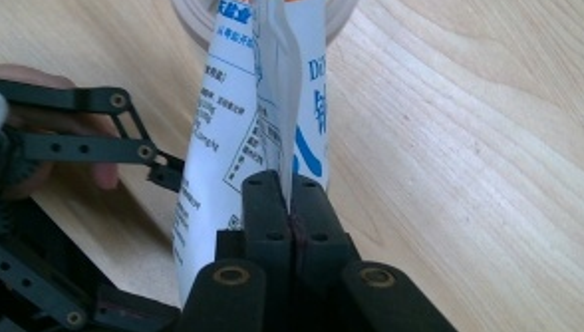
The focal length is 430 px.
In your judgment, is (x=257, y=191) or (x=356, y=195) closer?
(x=257, y=191)

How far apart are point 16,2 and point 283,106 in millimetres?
229

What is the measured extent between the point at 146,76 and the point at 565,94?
0.25 m

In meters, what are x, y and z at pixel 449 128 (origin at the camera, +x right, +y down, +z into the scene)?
(0.093, -0.022, 0.272)

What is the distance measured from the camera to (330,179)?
0.26 m

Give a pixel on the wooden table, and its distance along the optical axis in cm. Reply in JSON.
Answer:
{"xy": [517, 154], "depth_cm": 27.6}

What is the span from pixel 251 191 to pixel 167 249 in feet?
0.54

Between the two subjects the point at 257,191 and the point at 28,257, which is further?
the point at 28,257

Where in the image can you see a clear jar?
(183, 0)

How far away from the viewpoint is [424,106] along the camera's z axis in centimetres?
27.1

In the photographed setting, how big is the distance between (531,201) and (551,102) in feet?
0.20

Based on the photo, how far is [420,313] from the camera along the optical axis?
6.6 centimetres

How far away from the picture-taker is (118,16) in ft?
0.83

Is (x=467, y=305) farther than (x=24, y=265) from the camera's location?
Yes

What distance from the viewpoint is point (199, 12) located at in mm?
166

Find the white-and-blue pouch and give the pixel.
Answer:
(259, 82)

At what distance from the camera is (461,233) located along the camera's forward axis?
27.0cm

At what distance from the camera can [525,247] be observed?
274 millimetres

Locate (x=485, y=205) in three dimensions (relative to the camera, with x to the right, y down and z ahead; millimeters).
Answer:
(115, 24, 273)

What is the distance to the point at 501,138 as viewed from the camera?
0.28 m
